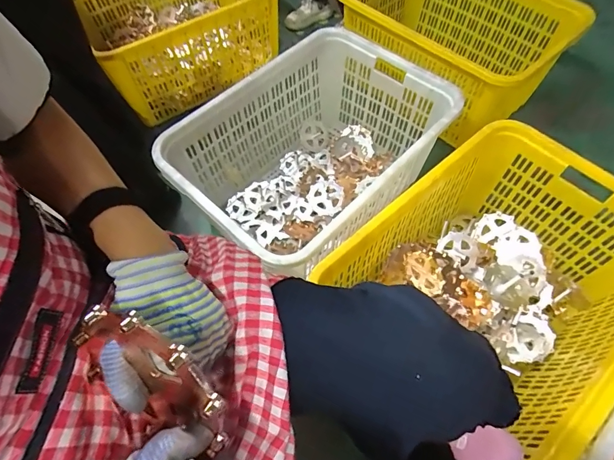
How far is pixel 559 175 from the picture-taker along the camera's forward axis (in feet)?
3.299

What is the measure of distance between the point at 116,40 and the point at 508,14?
66.13 inches

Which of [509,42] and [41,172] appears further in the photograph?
[509,42]

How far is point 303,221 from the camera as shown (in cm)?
130.6

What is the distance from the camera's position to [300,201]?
134.3 cm

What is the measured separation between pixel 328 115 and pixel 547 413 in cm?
121.1

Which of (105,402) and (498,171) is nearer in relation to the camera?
(105,402)

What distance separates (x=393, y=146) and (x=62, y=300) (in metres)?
1.307

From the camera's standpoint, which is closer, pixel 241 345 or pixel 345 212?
pixel 241 345

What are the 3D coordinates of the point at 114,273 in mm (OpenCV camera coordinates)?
(-154, 35, 296)

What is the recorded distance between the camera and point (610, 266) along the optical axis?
1.025m

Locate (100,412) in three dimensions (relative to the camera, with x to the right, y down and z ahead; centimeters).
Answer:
(-16.5, 14.6, 29.6)

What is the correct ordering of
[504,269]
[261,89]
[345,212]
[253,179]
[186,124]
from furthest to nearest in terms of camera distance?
[253,179] > [261,89] > [186,124] > [504,269] > [345,212]

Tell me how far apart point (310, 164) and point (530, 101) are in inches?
39.61

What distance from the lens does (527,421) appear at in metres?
0.829

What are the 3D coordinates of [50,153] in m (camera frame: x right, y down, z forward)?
(-0.225, -0.067, 0.325)

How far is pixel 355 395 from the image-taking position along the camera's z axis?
31.8 cm

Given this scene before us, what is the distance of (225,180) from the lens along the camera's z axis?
1353 millimetres

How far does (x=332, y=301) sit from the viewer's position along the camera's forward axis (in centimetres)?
34.9

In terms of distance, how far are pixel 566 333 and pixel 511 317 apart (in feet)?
0.572

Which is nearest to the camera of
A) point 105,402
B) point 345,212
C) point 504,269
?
point 105,402

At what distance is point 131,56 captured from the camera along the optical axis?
134.2cm

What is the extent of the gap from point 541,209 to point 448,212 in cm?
25.9
